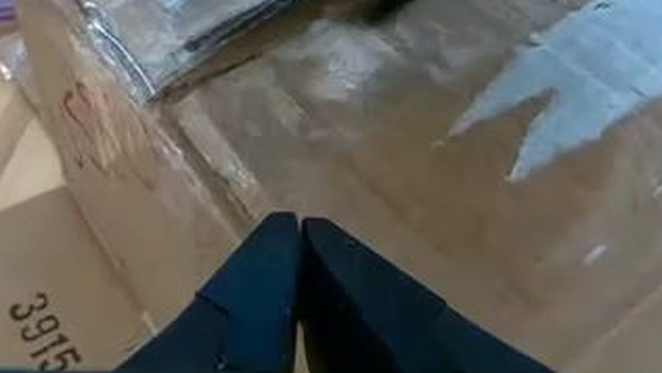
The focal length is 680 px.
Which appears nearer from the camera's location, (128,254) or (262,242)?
(262,242)

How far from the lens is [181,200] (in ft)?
0.445

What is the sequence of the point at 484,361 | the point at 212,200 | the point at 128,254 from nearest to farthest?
the point at 484,361
the point at 212,200
the point at 128,254

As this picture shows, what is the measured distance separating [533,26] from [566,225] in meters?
0.048

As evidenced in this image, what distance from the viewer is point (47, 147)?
0.877ft

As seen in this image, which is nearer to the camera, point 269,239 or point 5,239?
point 269,239

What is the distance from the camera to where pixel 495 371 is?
6.4cm

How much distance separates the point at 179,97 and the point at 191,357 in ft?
0.258

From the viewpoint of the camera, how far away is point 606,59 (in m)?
0.155

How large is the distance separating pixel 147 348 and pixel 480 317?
0.245ft

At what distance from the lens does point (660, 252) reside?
138 mm

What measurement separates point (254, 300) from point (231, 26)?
3.16 inches

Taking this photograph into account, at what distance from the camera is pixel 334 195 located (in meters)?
0.128

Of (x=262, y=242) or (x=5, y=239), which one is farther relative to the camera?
(x=5, y=239)

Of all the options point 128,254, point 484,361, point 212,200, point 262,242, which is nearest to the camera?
point 484,361

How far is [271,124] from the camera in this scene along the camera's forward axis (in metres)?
0.132

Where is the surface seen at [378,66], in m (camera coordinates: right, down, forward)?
(0.009, -0.026, 0.144)

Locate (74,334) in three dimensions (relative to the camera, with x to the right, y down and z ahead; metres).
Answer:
(-0.087, 0.050, 0.223)

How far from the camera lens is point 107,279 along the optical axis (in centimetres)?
23.5

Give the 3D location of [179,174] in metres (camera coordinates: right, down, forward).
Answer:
(-0.030, -0.002, 0.130)

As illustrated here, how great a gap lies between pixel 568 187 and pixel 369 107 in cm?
4.1

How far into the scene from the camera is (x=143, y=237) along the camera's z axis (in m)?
0.175

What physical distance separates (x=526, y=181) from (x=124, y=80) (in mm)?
82
